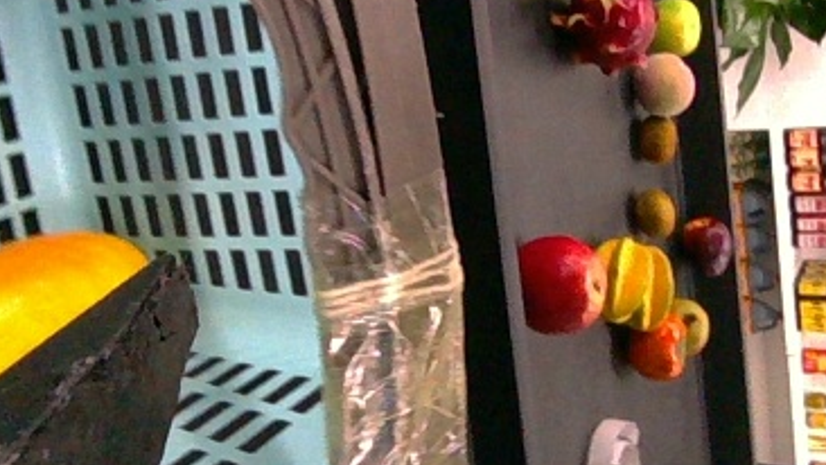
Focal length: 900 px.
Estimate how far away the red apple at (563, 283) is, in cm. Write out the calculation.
Actual span ≈ 9.3 cm
Endpoints: (563, 235), (563, 332)
Span in pixels = 332 - 235 = 97 px
Distance from the camera = focal length × actual span / span in pixels = 900 × 9.3 / 97 = 86.3 cm
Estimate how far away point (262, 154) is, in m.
0.392
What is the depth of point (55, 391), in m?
0.074
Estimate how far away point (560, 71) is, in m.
0.981
